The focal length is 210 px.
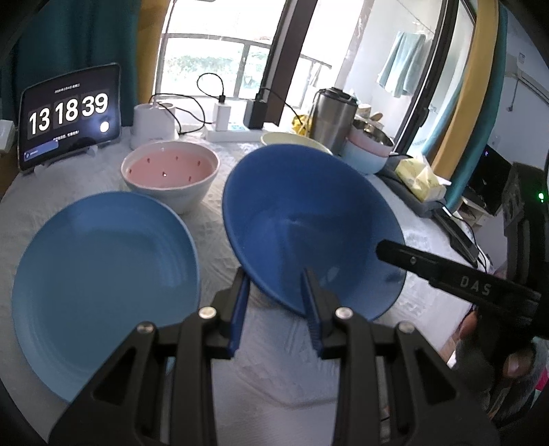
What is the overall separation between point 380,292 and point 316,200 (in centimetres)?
12.0

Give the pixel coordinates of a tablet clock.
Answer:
[69, 113]

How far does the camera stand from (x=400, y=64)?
1169 mm

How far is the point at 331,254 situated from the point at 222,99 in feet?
1.228

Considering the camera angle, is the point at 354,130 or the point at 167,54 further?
the point at 167,54

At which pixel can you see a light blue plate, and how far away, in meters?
(103, 281), 0.140 meters

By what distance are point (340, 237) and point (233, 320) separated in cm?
16.5

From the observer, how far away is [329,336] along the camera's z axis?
71 mm

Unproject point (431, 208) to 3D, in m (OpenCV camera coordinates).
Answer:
(0.372, -0.030, 0.392)

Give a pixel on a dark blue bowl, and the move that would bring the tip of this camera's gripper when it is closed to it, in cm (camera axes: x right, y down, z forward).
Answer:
(309, 220), offset (4.0, -3.6, 9.9)

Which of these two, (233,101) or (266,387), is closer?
(266,387)

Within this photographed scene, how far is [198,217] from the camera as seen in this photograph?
241 millimetres

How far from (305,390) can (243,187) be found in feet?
0.566

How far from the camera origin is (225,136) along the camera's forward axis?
0.414m

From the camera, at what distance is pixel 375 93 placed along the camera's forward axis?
206.1cm

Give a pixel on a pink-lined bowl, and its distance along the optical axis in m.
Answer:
(170, 172), 0.265 m

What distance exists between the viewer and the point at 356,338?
62mm

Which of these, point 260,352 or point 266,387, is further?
point 260,352

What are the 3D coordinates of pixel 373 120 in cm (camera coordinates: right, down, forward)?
(29.9, -30.2, 52.7)

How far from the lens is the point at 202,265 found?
0.640 feet

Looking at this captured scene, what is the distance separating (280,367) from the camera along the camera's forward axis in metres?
0.141
